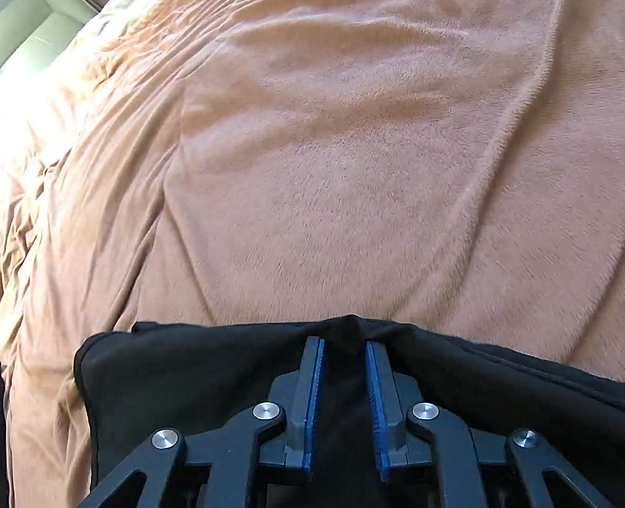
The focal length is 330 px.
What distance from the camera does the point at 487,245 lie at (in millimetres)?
109

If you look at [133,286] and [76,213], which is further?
[76,213]

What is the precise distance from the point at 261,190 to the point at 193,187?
56 millimetres

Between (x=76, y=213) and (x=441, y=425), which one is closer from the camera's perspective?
(x=441, y=425)

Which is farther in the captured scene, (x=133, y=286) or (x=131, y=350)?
(x=133, y=286)

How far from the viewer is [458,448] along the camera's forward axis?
58mm

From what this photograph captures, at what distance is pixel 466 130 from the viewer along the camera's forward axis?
0.12 metres

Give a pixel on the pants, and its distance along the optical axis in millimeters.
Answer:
[537, 395], 74 millimeters

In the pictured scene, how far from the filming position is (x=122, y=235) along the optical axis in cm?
22.1

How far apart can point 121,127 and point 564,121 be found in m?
0.39

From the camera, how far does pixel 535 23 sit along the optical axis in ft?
0.38

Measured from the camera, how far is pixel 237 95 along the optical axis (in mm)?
198

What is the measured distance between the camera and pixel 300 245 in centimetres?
14.7

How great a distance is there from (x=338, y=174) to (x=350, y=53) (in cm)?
7.5

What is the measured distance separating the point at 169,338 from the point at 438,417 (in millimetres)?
127

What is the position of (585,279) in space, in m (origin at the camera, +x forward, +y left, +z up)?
(0.086, -0.092, -0.008)

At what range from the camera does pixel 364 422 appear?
0.11 metres

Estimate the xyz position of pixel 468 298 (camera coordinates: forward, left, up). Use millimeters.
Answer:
(107, -54, -15)
